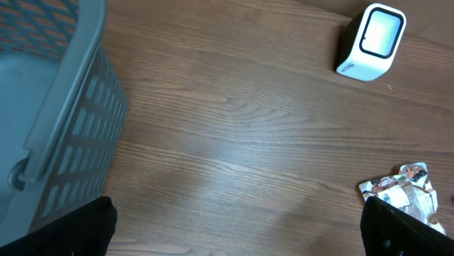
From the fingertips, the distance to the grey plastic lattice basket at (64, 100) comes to 0.14 m.
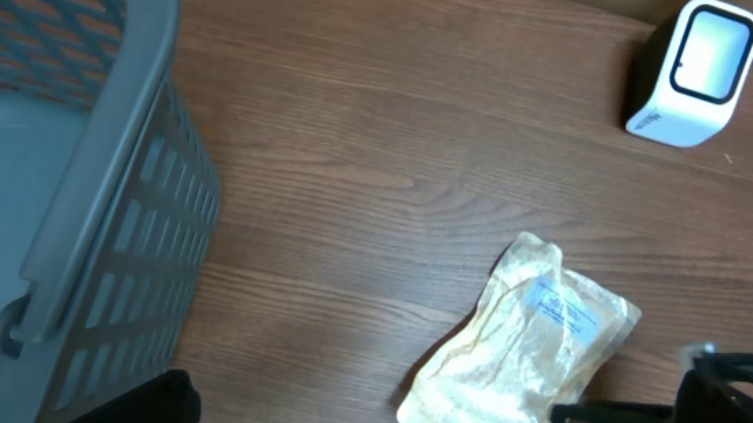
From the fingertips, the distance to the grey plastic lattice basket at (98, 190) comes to 0.14 m.
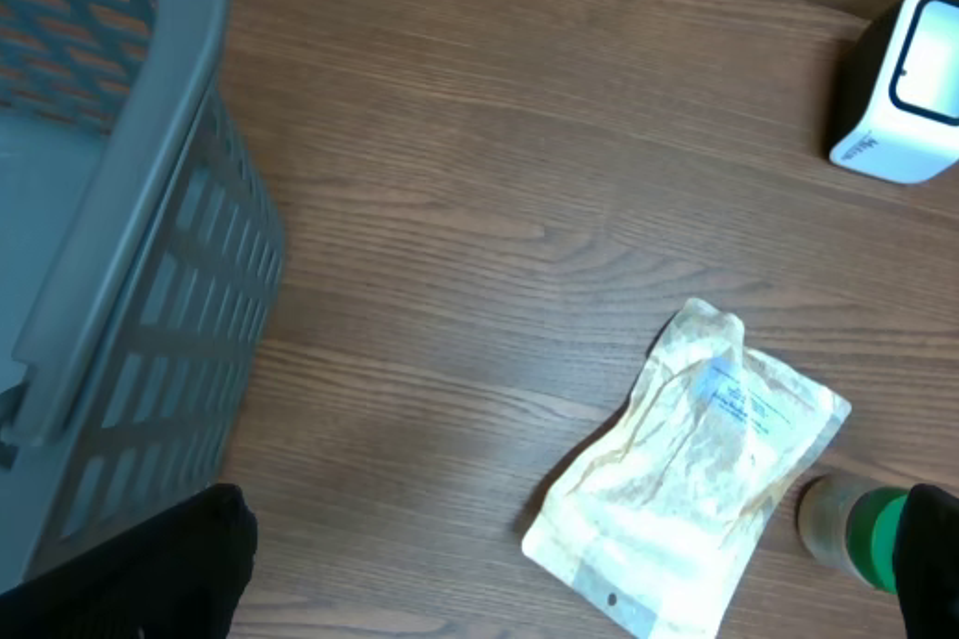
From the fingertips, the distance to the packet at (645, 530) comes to 0.34 m.
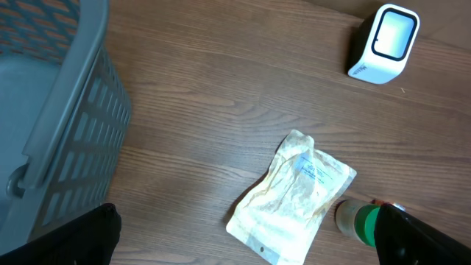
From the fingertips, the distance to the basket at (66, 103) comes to 0.14 m.
